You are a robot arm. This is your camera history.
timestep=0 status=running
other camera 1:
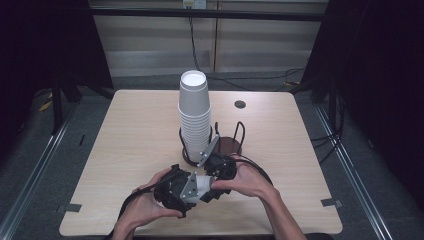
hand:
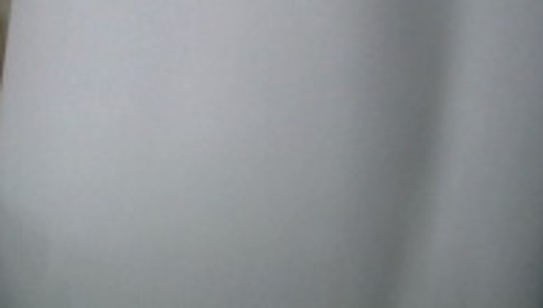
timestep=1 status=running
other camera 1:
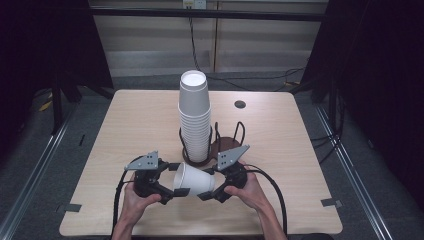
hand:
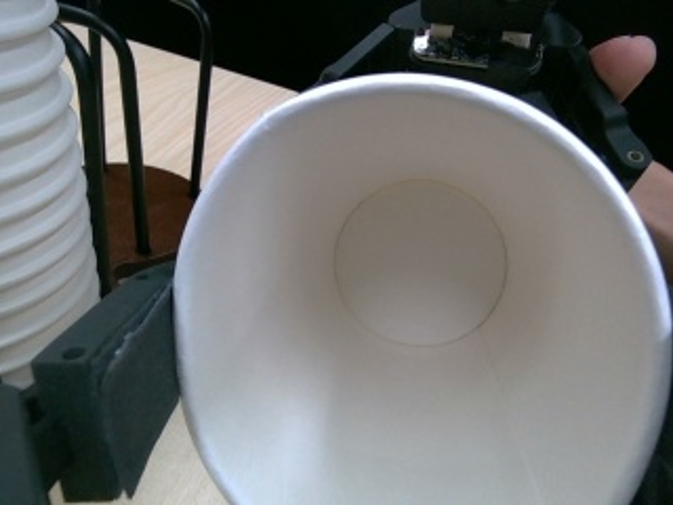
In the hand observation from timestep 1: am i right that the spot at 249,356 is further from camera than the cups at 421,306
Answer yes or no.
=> No.
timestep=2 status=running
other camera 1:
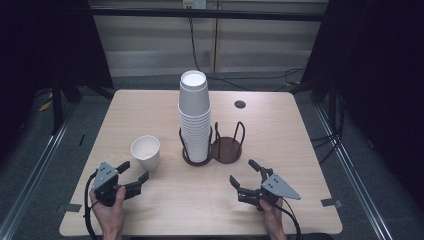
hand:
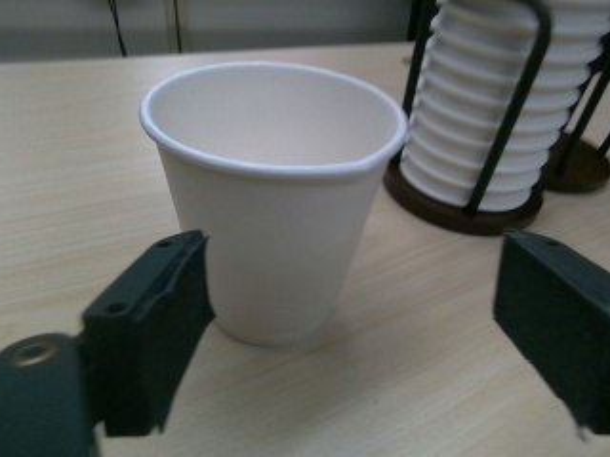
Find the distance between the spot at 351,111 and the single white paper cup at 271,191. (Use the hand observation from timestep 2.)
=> ~2.7 inches.
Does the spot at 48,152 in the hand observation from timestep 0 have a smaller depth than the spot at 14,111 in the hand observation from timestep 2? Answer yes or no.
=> Yes.
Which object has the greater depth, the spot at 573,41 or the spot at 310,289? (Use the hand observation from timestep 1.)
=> The spot at 573,41.
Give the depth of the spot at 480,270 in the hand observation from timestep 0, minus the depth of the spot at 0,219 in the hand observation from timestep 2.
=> -6.8 inches.
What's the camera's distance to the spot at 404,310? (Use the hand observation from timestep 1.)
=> ~4.4 inches.
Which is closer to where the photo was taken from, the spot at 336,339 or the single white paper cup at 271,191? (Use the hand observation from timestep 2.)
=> The single white paper cup at 271,191.
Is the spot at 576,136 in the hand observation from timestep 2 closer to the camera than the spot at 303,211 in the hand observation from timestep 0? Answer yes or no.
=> No.
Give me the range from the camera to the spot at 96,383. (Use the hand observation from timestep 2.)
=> ~2.6 inches.
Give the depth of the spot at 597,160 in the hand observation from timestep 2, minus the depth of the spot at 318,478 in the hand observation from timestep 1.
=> 9.4 inches.
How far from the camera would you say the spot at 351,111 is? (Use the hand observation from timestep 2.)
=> ~6.5 inches.
